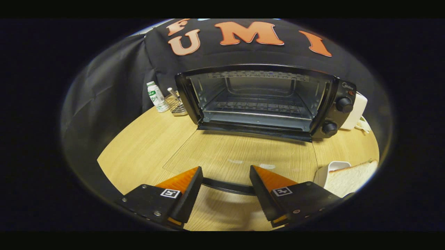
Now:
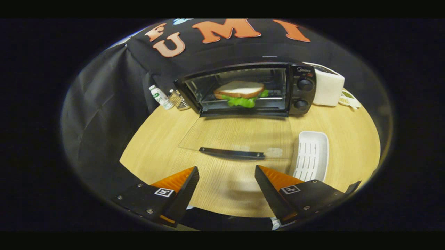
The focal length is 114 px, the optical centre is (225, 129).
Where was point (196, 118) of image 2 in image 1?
[193, 129]
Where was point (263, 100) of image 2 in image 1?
[282, 117]
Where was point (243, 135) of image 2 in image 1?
[254, 162]
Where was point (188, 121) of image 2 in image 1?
[182, 131]
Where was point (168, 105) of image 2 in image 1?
[163, 107]
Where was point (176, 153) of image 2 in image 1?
[159, 170]
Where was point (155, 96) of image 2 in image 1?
[151, 94]
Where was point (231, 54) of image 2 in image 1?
[243, 63]
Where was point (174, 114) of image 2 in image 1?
[166, 119]
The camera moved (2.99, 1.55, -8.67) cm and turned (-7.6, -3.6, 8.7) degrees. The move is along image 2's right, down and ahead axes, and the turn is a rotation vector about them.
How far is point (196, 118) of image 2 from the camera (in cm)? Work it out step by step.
Same point in image 1: (193, 129)
Lens distortion: small
With the camera's turn undone = (193, 129) rotated by (7.6, 3.6, -8.7) degrees = (200, 118)
Shift in x = 200 − 196 = 4 px, too small to triangulate
Depth by eye ≈ 43.8 cm
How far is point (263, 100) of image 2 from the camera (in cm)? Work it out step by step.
Same point in image 1: (282, 117)
Lens distortion: too large to triangulate
Depth by eye ≈ 29.1 cm
